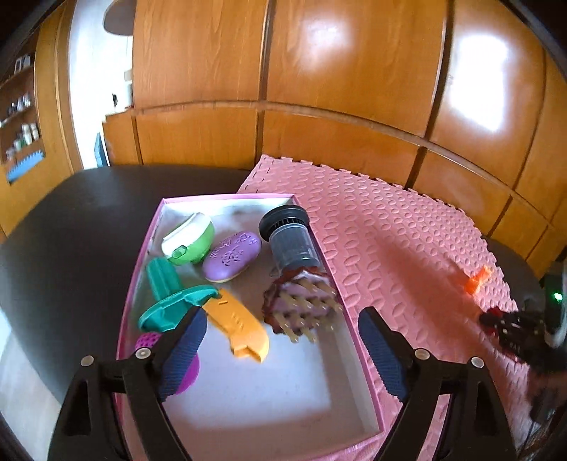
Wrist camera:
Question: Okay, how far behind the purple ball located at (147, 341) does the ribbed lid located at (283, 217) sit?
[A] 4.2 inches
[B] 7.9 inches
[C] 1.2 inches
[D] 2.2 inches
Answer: [A]

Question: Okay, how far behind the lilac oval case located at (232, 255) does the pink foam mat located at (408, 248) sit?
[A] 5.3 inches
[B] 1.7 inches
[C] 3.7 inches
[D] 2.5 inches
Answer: [C]

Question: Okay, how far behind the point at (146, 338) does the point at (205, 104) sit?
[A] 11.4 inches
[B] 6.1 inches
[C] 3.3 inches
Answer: [A]

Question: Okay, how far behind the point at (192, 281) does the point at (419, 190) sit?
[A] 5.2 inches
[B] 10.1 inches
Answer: [B]

